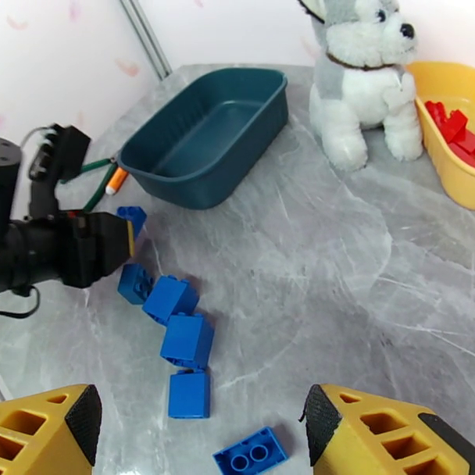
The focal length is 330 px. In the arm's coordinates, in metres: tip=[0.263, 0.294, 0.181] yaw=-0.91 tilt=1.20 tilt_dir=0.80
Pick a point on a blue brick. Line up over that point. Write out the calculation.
Blue brick: pixel (259, 452)
Where the gripper would land: (274, 436)
Gap right in the picture ≈ -0.012 m
Gap up in the picture ≈ -0.011 m
Picture right, in the arm's axes = (cos(yaw), sin(yaw)) = (cos(-0.91), sin(-0.91)) = (0.614, -0.790)
Picture up, in the arm's axes = (-sin(yaw), cos(yaw)) = (0.790, 0.614)
Move = gap right × picture right + gap up × picture up = -0.012 × (0.614, -0.790) + (-0.011) × (0.790, 0.614) = (-0.016, 0.003) m
Target = tip + move = (0.263, 0.294) + (-0.016, 0.003) = (0.247, 0.297) m
Length of the move = √((-0.016)² + 0.003²) = 0.016 m
Lined up before the move (within 0.02 m)? 0.016 < 0.02, so yes
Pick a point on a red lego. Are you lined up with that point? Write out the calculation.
Red lego: pixel (455, 126)
Where the gripper would land: (274, 436)
Gap right in the picture ≈ 0.267 m
Gap up in the picture ≈ 0.249 m
Picture right, in the arm's axes = (cos(yaw), sin(yaw)) = (cos(-0.91), sin(-0.91)) = (0.614, -0.790)
Picture up, in the arm's axes = (-sin(yaw), cos(yaw)) = (0.790, 0.614)
Move = gap right × picture right + gap up × picture up = 0.267 × (0.614, -0.790) + 0.249 × (0.790, 0.614) = (0.361, -0.058) m
Target = tip + move = (0.263, 0.294) + (0.361, -0.058) = (0.624, 0.236) m
Length of the move = √(0.361² + (-0.058)²) = 0.366 m
Lined up (within 0.02 m)? 0.366 ≥ 0.02, so no
